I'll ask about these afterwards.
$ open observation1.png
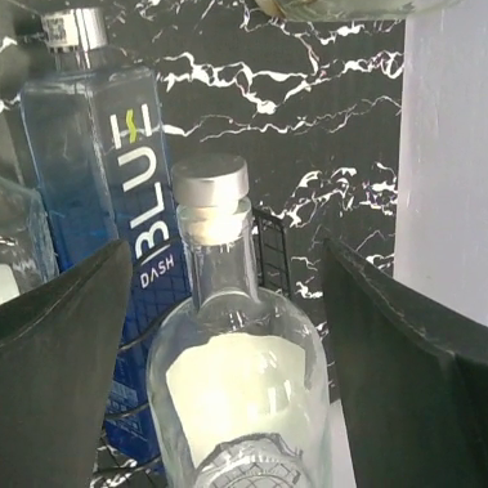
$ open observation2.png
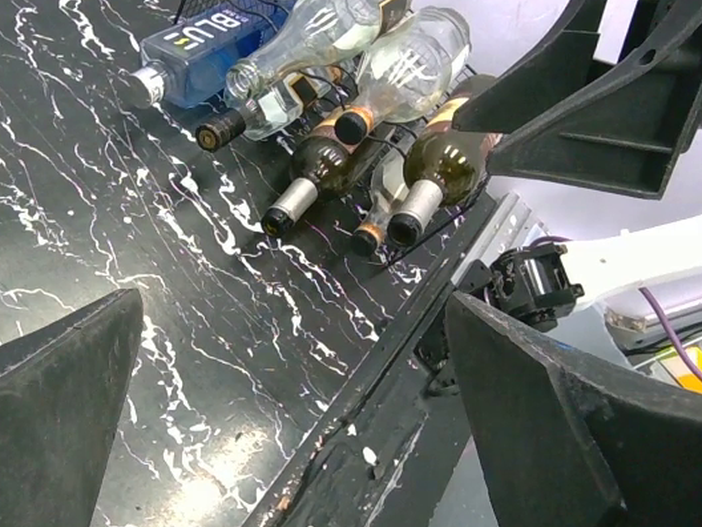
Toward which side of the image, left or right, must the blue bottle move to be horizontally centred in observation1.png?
right
